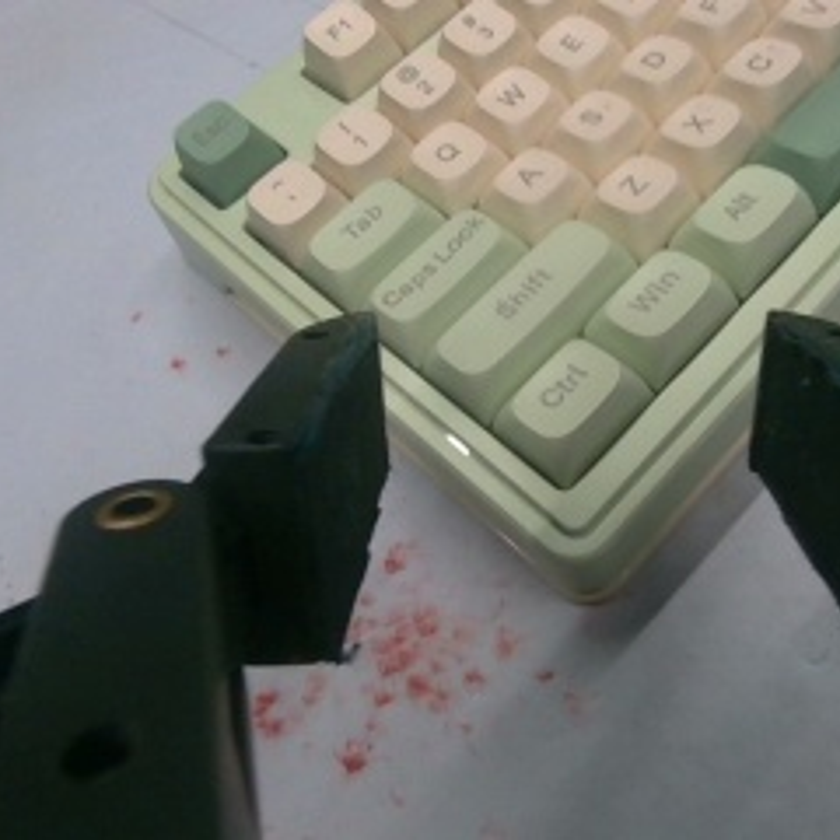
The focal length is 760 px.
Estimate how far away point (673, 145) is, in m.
0.14
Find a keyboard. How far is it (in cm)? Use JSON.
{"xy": [565, 180], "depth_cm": 14.5}
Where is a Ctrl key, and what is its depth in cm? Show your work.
Position in the image: (579, 397)
Edges: (528, 457), (616, 361)
Apparent size = √((616 - 528)² + (457 - 361)²) = 130 px
True size ≈ 2.1 cm
Distance = focal length · true size / apparent size = 760 · 2.1 / 130 = 12.3 cm
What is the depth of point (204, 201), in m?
0.17
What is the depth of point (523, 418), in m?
0.12
